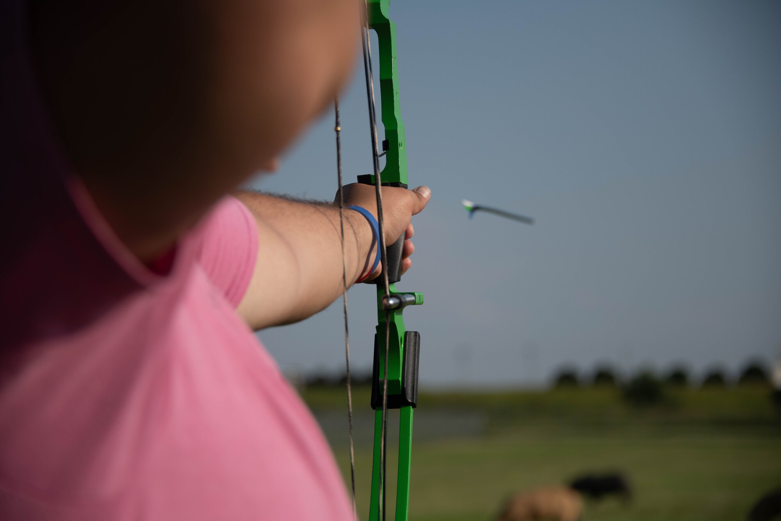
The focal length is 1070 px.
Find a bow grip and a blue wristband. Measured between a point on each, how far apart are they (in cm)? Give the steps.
Bow grip: at (391, 249), depth ≈ 116.2 cm
Blue wristband: at (373, 236), depth ≈ 106.0 cm
Offset in the image plane ≈ 2.1 cm
Depth offset = 116.2 - 106.0 = 10.2 cm
Distance = sqrt(offset in the image plane^2 + depth offset^2) = sqrt(2.1^2 + 10.2^2) = 10.4 cm
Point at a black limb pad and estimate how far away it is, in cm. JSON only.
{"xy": [405, 375], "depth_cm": 122.7}
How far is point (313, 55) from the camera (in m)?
0.571
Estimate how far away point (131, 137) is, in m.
0.565
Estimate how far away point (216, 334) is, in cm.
64.4
